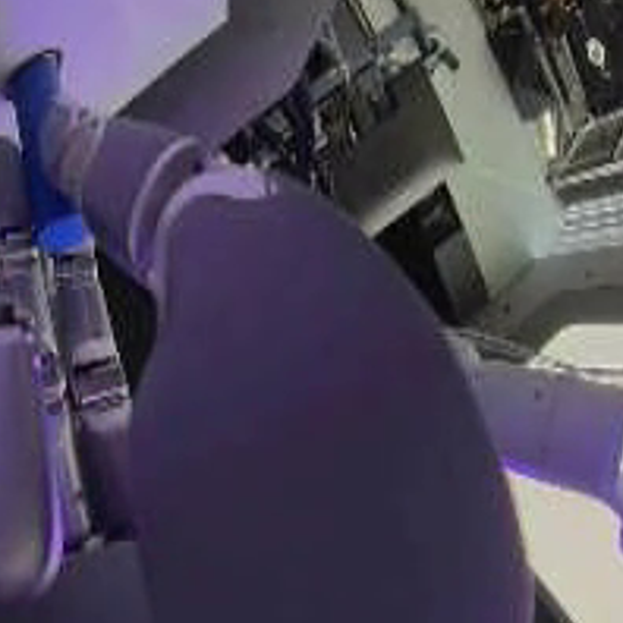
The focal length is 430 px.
The distance from the camera to the point at [256, 77] is 0.387 meters.
A string stretched from the point at [42, 33] to the point at [256, 77] would measure 0.314 meters.
Looking through the camera, the point at [174, 105] is about 0.271 meters away.
Out of the point at [187, 4] and the point at [294, 117], the one further from the camera is the point at [294, 117].
As far as I can tell, the point at [42, 33] is 0.096 meters from the camera.
In the real scene, the point at [187, 4] and the point at [344, 95] are separated by 1.398 meters, point to point.
